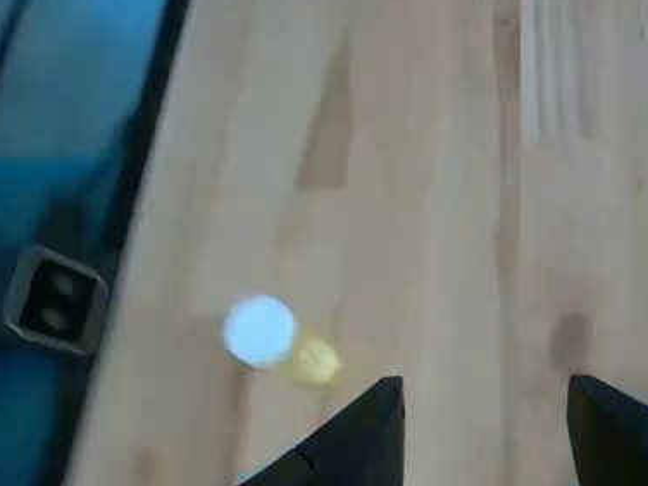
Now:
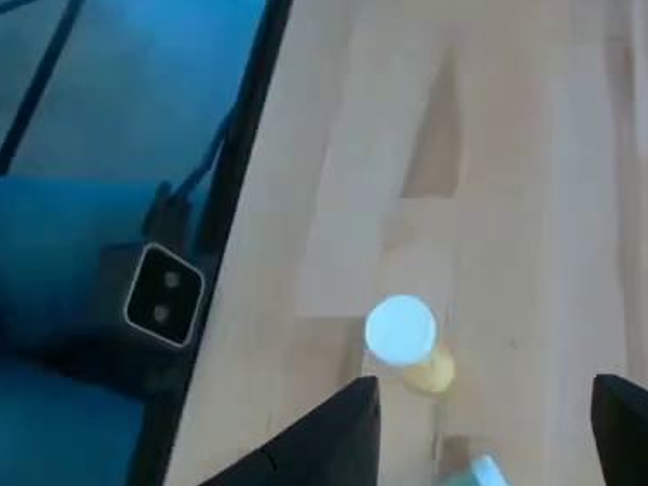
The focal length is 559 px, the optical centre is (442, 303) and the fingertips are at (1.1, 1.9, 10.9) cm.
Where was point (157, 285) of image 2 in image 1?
[48, 289]
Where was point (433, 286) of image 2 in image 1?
[321, 281]
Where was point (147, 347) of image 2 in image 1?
[44, 348]
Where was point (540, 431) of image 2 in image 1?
[418, 419]
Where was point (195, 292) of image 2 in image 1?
[92, 292]
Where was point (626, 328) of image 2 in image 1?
[500, 315]
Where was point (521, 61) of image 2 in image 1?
[411, 49]
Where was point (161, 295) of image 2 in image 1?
[50, 301]
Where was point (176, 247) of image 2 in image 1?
[73, 250]
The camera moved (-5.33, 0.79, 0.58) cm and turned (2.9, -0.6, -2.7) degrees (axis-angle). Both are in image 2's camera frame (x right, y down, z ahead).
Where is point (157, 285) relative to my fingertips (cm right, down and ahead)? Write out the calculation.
Match in image 1: (48, 289)
Lens distortion: small
Corrected for the turn = (48, 289) rotated by (-2.9, 0.6, 2.7) degrees = (57, 299)
Shift in x = 57 - 157 = -100 px
Pixels from centre = 57 - 442 = -385 px
Depth = (focal length * move right - pixels from centre * move ahead) / shift = (559 * (-5.33) - (-385) * 0.58) / (-100) = (-2979.47 - (-223.3)) / (-100) = -2756.17 / (-100) = 27.6 cm
Right of the camera = (x - centre x) * depth / focal length = (157 - 442) * 27.6 / 559 = -14.1 cm
Down from the camera = (y - centre y) * depth / focal length = (285 - 303) * 27.6 / 559 = -0.9 cm
From the fingertips = (right, down, depth) - fingertips = (-14.1, -0.9, 27.6) - (1.1, 1.9, 10.9) = (-15.2, -2.8, 16.7) cm
Would the fingertips close on that exact spot? no
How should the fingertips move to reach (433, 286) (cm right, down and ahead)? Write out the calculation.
Match in image 1: (321, 281)
Lens distortion: small
Corrected for the turn = (321, 281) rotated by (-2.9, 0.6, 2.7) degrees = (328, 304)
Shift in x = 328 - 433 = -105 px
Pixels from centre = 328 - 442 = -114 px
Depth = (focal length * move right - pixels from centre * move ahead) / shift = (559 * (-5.33) - (-114) * 0.58) / (-105) = (-2979.47 - (-66.12)) / (-105) = -2913.35 / (-105) = 27.7 cm
Right of the camera = (x - centre x) * depth / focal length = (433 - 442) * 27.7 / 559 = -0.4 cm
Down from the camera = (y - centre y) * depth / focal length = (286 - 303) * 27.7 / 559 = -0.8 cm
From the fingertips = (right, down, depth) - fingertips = (-0.4, -0.8, 27.7) - (1.1, 1.9, 10.9) = (-1.5, -2.7, 16.8) cm
Would the fingertips close on that exact spot? no
